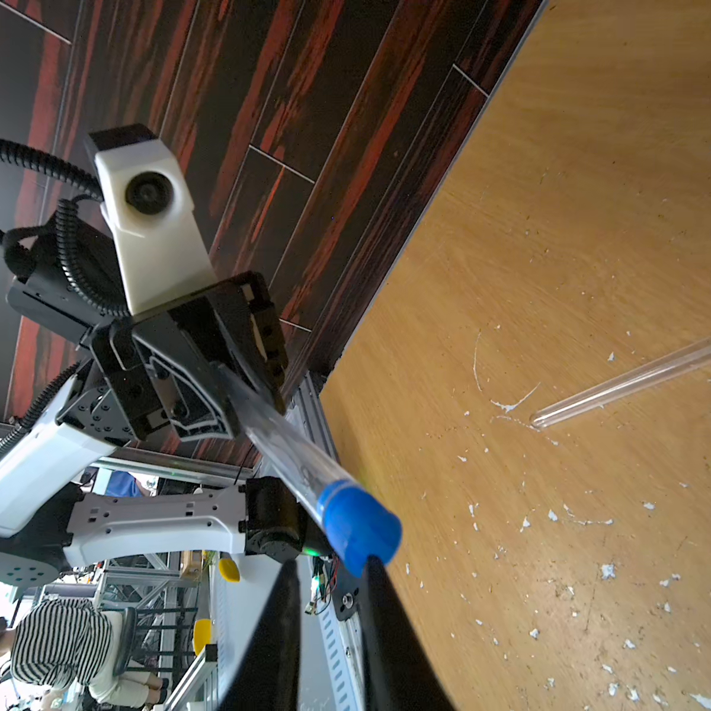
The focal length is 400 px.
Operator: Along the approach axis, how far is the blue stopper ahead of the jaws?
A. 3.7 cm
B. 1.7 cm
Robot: B. 1.7 cm
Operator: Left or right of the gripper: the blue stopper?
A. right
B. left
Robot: A. right
